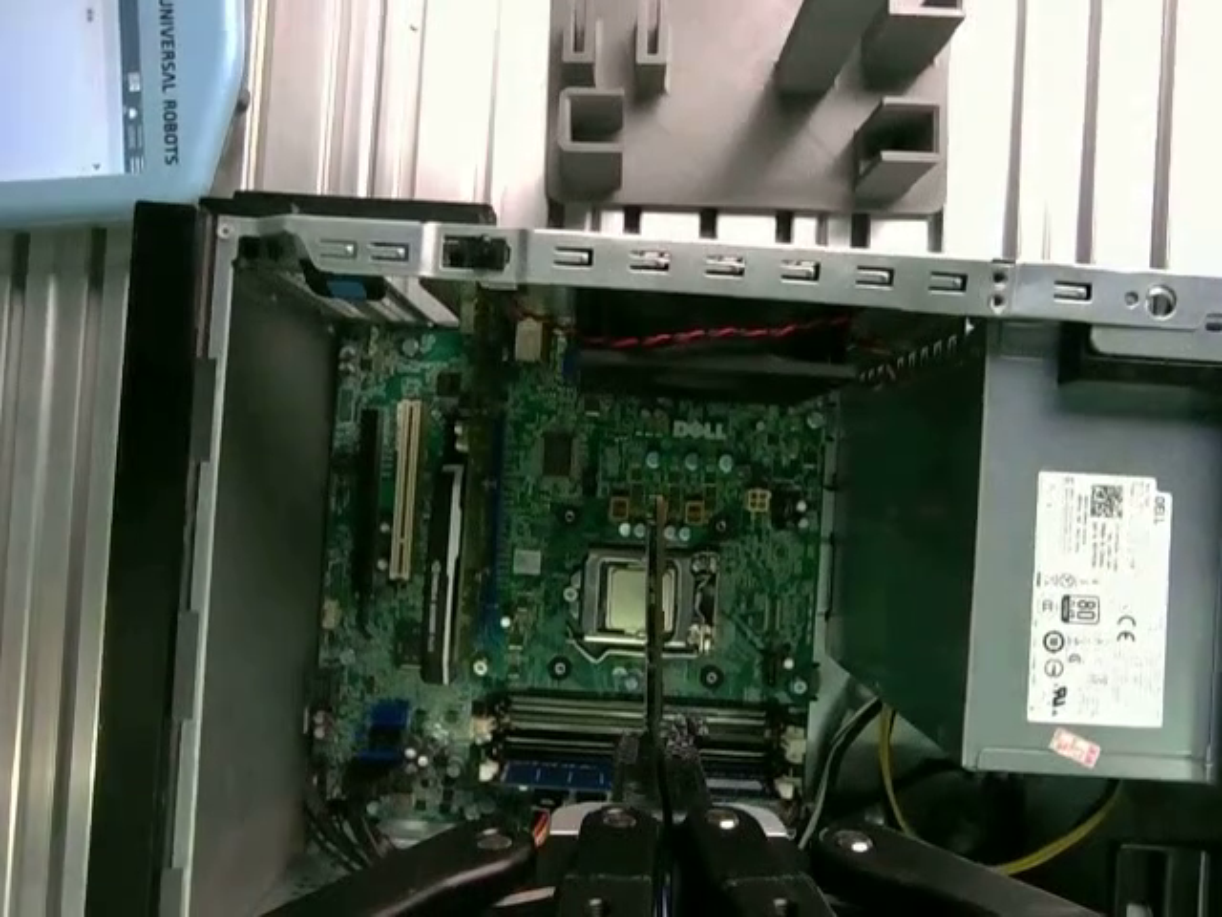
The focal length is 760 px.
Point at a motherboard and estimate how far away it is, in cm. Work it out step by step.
Location: (499, 486)
Edges: (327, 562), (816, 600)
Size in pixels = sqrt((816 - 327)**2 + (600 - 562)**2) = 490 px
True size ~ 24.3 cm
Depth = focal length * true size / size in pixels = 760 * 24.3 / 490 = 37.7 cm
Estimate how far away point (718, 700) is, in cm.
37.5
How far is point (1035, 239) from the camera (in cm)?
39.4
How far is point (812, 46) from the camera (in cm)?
35.2
